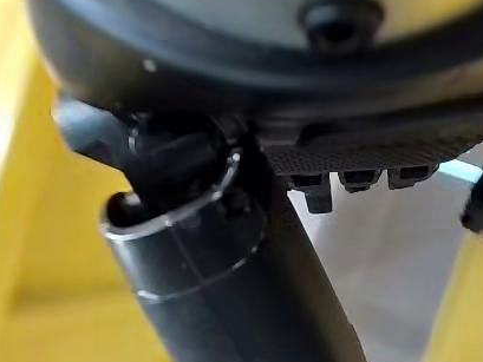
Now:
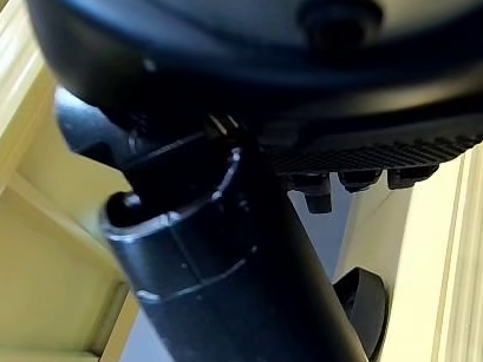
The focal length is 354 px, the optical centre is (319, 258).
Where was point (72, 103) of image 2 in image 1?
on the gripper
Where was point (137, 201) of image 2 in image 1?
on the gripper
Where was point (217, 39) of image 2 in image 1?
on the gripper
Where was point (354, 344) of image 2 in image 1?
on the gripper
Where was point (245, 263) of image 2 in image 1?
on the gripper
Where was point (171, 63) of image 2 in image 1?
on the gripper
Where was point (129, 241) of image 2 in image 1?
on the gripper
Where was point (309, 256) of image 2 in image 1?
on the gripper
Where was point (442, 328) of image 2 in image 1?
out of view
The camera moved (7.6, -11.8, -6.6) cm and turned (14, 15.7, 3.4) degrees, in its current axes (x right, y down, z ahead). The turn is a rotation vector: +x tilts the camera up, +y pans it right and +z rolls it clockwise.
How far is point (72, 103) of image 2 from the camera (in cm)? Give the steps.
Match in image 1: it moves with the camera, so can't triangulate
Estimated depth: about 5.4 cm
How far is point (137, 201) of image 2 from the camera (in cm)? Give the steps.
Match in image 1: it moves with the camera, so can't triangulate
Estimated depth: about 5.8 cm
